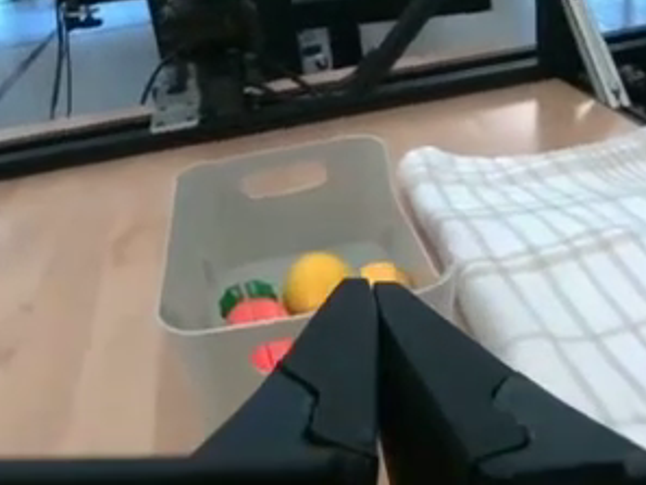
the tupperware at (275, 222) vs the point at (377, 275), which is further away The tupperware at (275, 222)
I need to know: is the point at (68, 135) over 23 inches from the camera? Yep
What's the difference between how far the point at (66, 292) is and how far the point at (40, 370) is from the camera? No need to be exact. 3 inches
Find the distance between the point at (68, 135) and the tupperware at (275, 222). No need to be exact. 15 inches
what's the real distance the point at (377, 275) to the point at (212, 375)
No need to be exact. 6 inches
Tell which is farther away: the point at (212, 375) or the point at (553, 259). The point at (553, 259)
